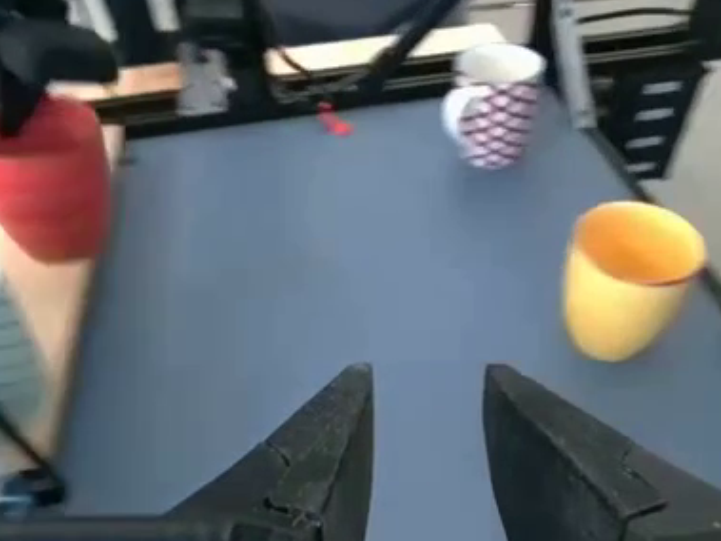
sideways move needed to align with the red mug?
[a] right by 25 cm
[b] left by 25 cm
[b] left by 25 cm

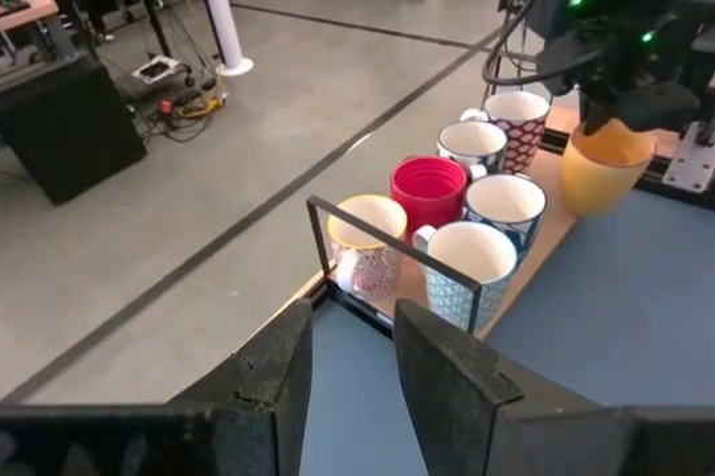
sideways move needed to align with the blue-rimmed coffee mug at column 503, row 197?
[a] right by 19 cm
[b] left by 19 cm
[a] right by 19 cm

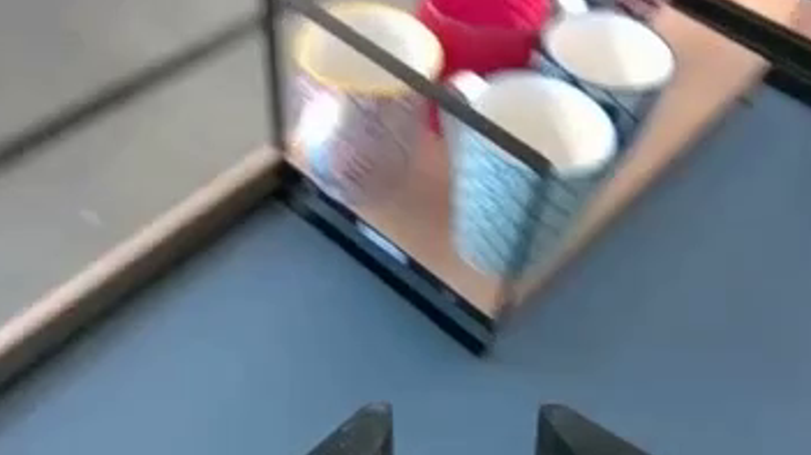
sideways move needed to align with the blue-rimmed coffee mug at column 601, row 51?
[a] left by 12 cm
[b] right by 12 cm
[b] right by 12 cm

